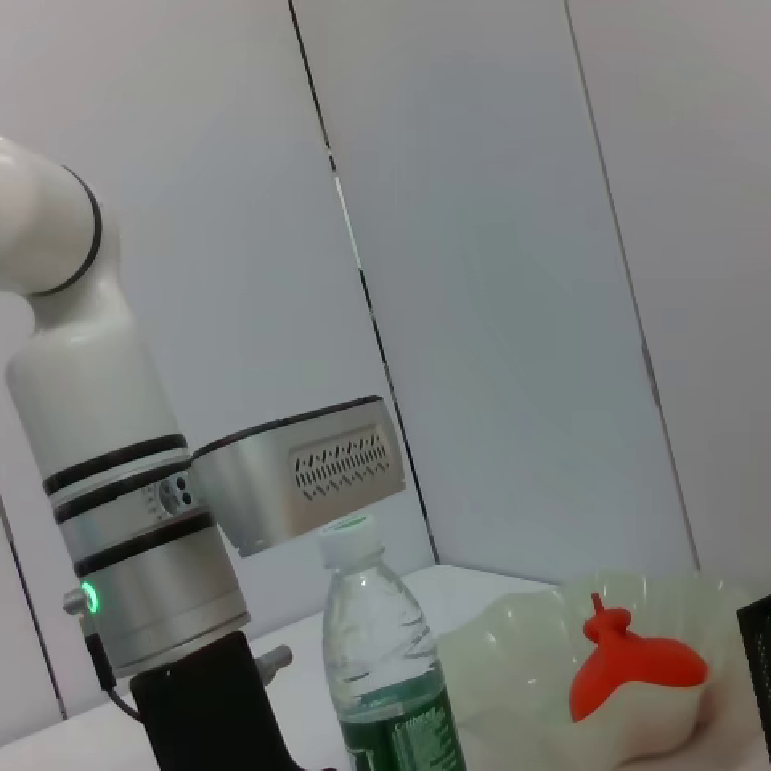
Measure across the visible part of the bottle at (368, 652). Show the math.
Actual size: about 5.9 cm
Opposite edges: (325, 663), (432, 637)
Size in the image = sqrt((432 - 325)^2 + (663 - 637)^2) = 110 px
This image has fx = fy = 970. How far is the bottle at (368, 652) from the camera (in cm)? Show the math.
Depth = focal length * actual size / size in the image = 970 * 5.9 / 110 = 52.0 cm
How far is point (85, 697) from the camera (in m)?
0.904
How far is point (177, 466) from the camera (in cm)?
41.8
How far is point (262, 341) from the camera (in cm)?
100.1
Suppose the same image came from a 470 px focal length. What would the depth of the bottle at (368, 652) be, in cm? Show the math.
Depth = focal length * actual size / size in the image = 470 * 5.9 / 110 = 25.2 cm
